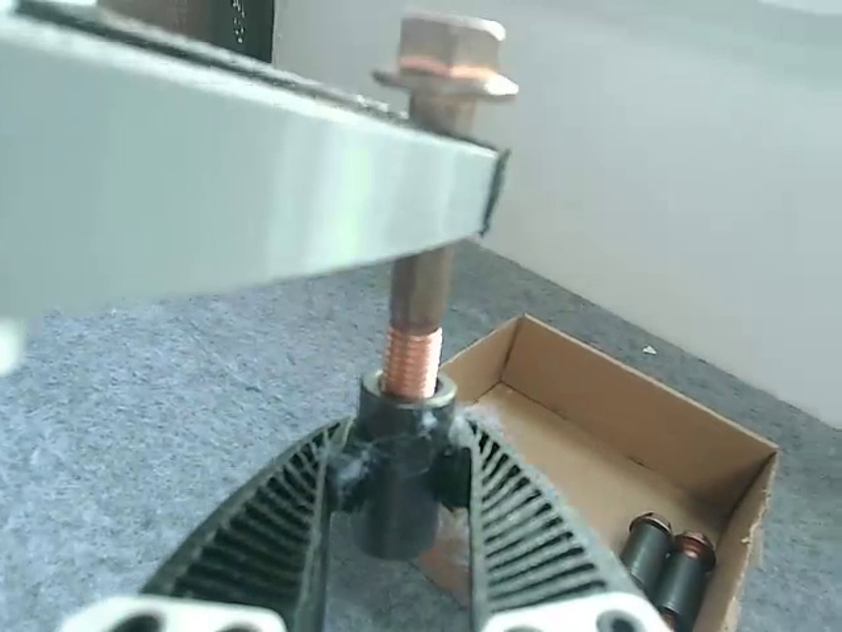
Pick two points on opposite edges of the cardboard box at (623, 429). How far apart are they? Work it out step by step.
True size ≈ 17.4 cm
Edge pixels: (513, 320), (753, 557)
Apparent size = √((753 − 513)² + (557 − 320)²) = 337 px
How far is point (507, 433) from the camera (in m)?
0.339
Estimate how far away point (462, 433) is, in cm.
11.4
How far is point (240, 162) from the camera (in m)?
0.052
